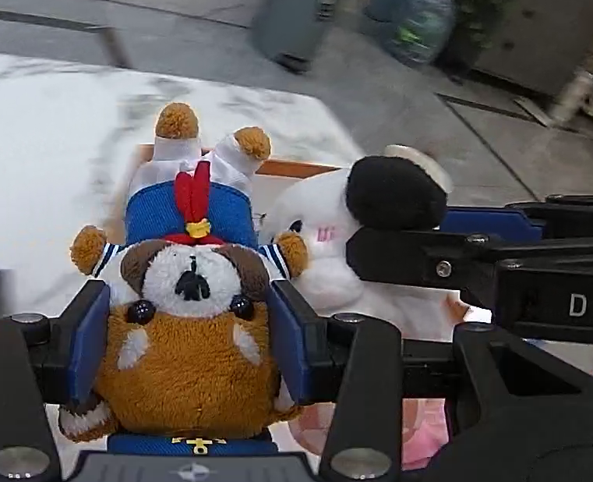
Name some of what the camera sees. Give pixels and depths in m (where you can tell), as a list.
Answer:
- white toy [315, 249]
- brown plush dog [191, 320]: 0.123 m

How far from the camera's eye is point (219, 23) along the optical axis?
189.1cm

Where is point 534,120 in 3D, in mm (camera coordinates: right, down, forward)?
(1354, -622, 3068)

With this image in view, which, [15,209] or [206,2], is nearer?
[15,209]

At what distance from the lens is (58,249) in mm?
416

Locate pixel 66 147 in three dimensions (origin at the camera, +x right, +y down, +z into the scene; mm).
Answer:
(-207, -83, 500)

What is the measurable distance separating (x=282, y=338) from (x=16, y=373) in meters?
0.054

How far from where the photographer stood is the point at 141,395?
0.114 m

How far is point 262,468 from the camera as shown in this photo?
66 millimetres

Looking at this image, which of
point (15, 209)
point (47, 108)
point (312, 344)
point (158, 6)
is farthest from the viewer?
point (158, 6)

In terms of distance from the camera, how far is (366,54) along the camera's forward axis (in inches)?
93.90

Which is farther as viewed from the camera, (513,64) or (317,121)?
(513,64)

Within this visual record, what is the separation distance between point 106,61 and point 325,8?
0.748 meters

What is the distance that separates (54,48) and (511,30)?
2.199 metres

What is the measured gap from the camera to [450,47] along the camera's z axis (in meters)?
2.685

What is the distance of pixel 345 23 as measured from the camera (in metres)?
2.507

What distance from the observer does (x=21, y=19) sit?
1.326 m

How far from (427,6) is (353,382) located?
2.603 meters
